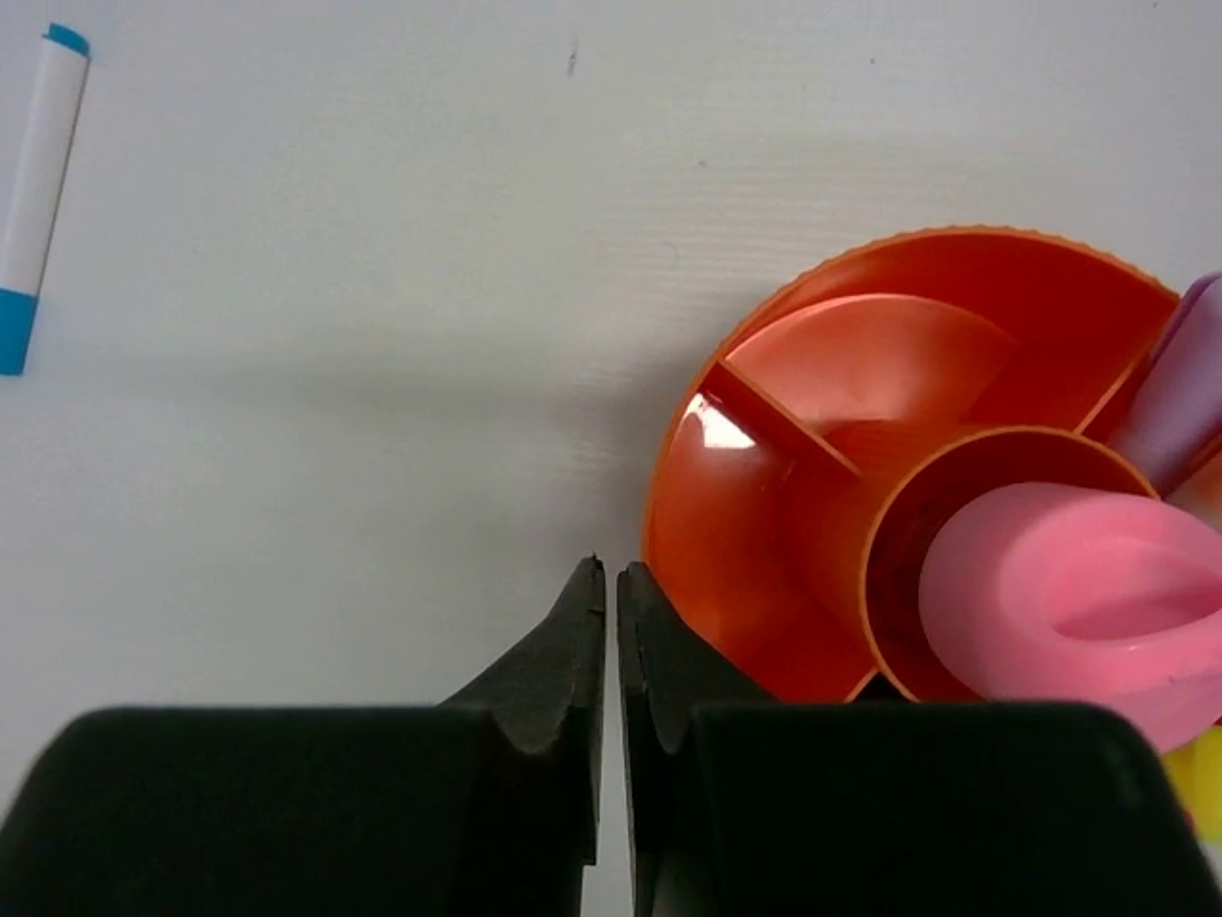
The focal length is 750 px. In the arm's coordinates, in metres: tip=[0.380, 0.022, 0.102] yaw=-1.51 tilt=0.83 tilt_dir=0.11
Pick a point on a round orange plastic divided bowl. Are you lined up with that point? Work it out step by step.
Round orange plastic divided bowl: at (940, 367)
Going straight down, the gripper lands at: (630, 521)
Gap right in the picture ≈ 0.088 m
Gap up in the picture ≈ 0.048 m
Picture right, in the arm's axes = (cos(yaw), sin(yaw)) = (cos(-1.51), sin(-1.51)) = (0.061, -0.998)
Picture up, in the arm's axes = (-sin(yaw), cos(yaw)) = (0.998, 0.061)
Move = gap right · picture right + gap up · picture up = 0.088 · (0.061, -0.998) + 0.048 · (0.998, 0.061) = (0.053, -0.085) m
New position = tip + move = (0.380, 0.022) + (0.053, -0.085) = (0.433, -0.063) m
Length of the move = √(0.053² + (-0.085)²) = 0.100 m
Lined up (within 0.02 m)? 0.100 ≥ 0.02, so no
